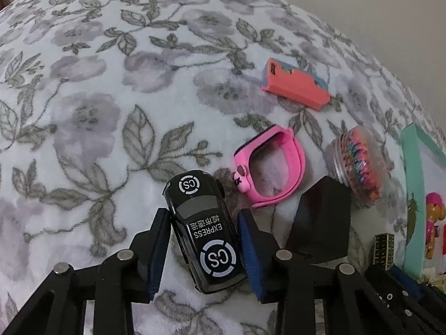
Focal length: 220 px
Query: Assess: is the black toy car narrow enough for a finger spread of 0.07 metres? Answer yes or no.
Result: yes
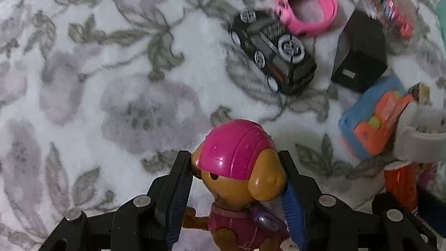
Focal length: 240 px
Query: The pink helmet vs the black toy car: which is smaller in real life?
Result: the pink helmet
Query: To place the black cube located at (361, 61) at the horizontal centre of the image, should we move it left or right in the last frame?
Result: left
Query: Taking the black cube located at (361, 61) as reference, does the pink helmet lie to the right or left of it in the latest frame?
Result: left
